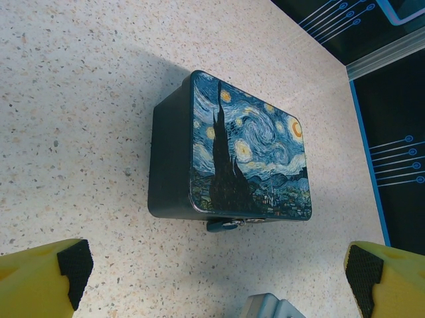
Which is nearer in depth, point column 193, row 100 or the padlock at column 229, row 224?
point column 193, row 100

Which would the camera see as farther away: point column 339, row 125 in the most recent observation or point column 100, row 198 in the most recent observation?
point column 339, row 125 in the most recent observation

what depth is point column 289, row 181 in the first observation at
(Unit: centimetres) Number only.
28.2

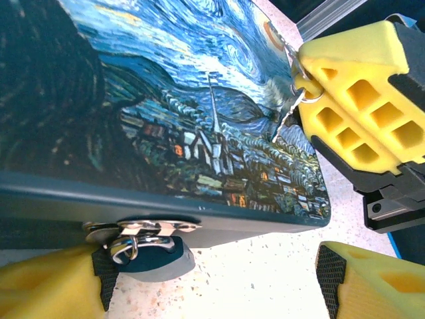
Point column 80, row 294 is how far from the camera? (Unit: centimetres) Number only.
6.9

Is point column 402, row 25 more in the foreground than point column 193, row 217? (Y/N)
N

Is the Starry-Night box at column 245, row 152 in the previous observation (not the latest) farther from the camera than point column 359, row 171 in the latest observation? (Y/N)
Y

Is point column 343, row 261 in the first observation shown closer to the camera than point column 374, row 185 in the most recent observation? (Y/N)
N

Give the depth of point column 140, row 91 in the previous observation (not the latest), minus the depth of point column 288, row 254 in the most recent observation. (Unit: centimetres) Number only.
6.6

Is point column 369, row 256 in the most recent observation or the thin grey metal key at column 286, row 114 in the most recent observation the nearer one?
point column 369, row 256 in the most recent observation

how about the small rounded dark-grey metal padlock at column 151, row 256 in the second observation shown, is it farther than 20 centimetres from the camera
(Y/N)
N

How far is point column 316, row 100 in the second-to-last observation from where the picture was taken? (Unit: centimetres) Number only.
56.7

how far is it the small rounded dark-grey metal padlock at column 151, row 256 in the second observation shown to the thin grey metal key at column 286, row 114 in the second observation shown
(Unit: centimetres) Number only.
7.3

